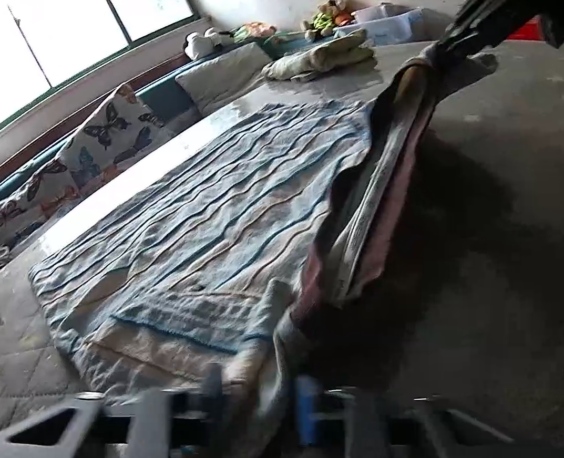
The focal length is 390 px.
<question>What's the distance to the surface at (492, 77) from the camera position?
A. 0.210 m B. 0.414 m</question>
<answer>B. 0.414 m</answer>
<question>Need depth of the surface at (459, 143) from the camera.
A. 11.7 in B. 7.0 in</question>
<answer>A. 11.7 in</answer>
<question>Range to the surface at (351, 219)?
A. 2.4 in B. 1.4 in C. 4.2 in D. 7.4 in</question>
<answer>D. 7.4 in</answer>
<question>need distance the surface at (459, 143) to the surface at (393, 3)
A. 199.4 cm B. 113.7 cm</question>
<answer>A. 199.4 cm</answer>
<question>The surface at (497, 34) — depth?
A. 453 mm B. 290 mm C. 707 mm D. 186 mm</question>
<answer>D. 186 mm</answer>
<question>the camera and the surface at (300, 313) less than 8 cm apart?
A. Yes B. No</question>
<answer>B. No</answer>
